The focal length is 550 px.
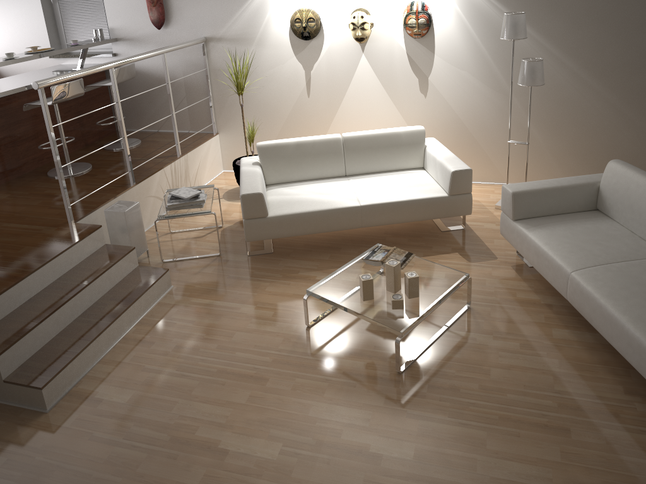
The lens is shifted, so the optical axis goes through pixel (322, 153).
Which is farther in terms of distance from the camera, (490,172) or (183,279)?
(490,172)

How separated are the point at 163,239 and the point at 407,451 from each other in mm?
2881

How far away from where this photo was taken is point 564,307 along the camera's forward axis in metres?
3.43

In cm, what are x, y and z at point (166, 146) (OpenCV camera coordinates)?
(-163, -7, 574)

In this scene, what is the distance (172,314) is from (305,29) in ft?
9.77

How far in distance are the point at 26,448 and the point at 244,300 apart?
1468 mm

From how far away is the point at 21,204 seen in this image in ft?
14.6

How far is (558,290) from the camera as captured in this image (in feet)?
10.7

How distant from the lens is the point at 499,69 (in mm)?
5021

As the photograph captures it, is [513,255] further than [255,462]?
Yes

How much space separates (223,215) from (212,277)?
109 centimetres

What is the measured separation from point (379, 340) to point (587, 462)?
120 centimetres

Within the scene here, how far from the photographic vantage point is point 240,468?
246 centimetres

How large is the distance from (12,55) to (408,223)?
12.3 feet

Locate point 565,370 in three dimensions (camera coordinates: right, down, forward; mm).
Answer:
(1277, 1144, 2907)

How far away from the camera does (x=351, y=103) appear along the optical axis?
554cm

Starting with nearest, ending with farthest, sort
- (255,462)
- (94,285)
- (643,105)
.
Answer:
(255,462)
(94,285)
(643,105)

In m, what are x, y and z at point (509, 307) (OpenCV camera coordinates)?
(1.17, 0.96, 3.47)

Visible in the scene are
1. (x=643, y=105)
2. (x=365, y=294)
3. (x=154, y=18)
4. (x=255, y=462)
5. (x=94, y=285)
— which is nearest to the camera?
(x=255, y=462)

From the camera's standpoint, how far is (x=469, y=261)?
13.2 feet

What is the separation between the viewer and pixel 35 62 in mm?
6531

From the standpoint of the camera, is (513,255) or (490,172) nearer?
(513,255)

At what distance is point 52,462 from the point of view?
8.41 ft
